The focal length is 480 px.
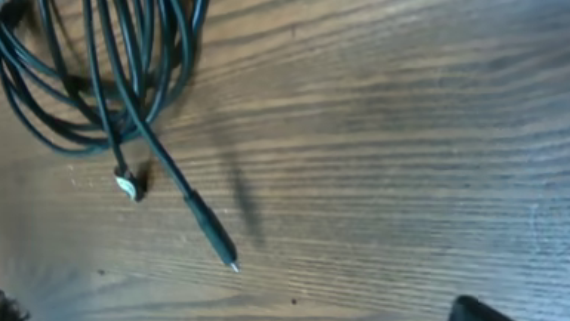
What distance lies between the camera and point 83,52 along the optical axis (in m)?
0.239

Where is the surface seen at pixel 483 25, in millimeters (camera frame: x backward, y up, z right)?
(-134, 36, 53)

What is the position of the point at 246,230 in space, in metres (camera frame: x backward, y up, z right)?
(-0.222, -0.032, -0.018)

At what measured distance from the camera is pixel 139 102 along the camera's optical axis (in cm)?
20.1

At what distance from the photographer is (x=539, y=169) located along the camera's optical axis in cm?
14.2

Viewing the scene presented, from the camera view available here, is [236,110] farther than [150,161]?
No

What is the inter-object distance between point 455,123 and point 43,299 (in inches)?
16.04

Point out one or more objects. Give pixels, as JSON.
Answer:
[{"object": "cables", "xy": [88, 12]}]

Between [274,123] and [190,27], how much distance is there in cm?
5.1

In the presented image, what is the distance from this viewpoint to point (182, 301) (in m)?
0.281

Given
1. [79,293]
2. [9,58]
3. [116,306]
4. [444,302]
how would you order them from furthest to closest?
1. [79,293]
2. [116,306]
3. [9,58]
4. [444,302]

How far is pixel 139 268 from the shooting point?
295 millimetres

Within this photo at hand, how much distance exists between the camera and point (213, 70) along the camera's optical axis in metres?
0.194

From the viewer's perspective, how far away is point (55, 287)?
39.2 cm

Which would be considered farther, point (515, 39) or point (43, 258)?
point (43, 258)

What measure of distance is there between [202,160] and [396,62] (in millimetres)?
105

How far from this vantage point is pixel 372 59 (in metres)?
0.155

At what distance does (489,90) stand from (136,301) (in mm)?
260
